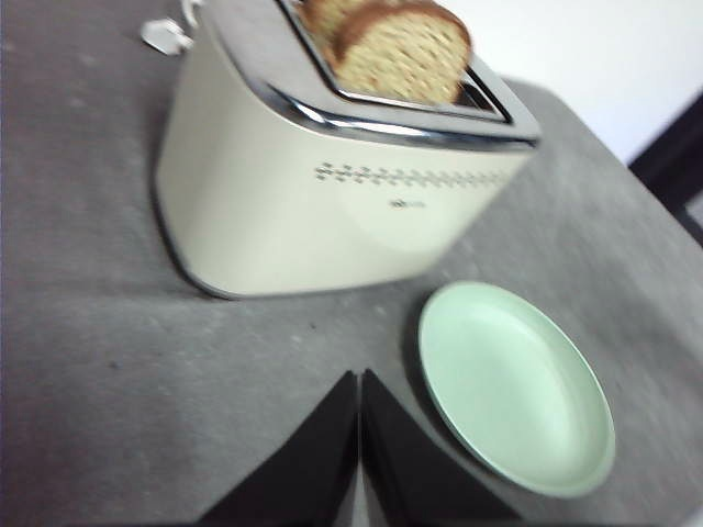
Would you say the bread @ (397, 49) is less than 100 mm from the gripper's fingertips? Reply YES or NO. NO
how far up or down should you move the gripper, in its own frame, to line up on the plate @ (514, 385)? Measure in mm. 198 mm down
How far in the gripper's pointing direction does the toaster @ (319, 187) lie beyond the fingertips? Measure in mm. about 189 mm
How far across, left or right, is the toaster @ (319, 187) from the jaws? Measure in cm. 2.5 cm left
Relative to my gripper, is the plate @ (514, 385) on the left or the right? right
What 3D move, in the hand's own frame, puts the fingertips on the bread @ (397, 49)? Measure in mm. 22 mm right / 87 mm up / 232 mm forward
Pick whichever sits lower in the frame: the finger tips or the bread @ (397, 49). the finger tips
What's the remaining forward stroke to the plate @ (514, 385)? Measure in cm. about 29.2 cm
